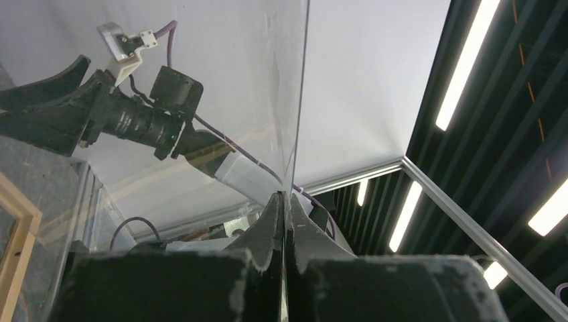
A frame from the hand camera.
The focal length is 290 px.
Operator: Judge whether pixel column 520, row 145 lies more than 1 m away from the camera. Write 1 for yes and 0 for no.
Robot: 1
Operator: Okay, pixel column 343, row 155 versus pixel column 57, row 251: which one's closer to the camera? Reply in plain English.
Robot: I'd say pixel column 57, row 251.
Operator: Can you tell how far pixel column 449, row 51 is from the camera? Reply in plain English.
Robot: The camera is 2.06 m from pixel column 449, row 51.
Operator: pixel column 386, row 234 or pixel column 459, row 129 nearer to camera
Reply in plain English.
Robot: Pixel column 459, row 129, I think.
Operator: Please verify whether the lens is less than 0.8 m from pixel column 76, row 49. Write 1 for yes and 0 for no.
Robot: 1
Operator: how far apart pixel column 57, row 251 and pixel column 343, row 155
Reply in plain English.
Robot: About 0.74 m.
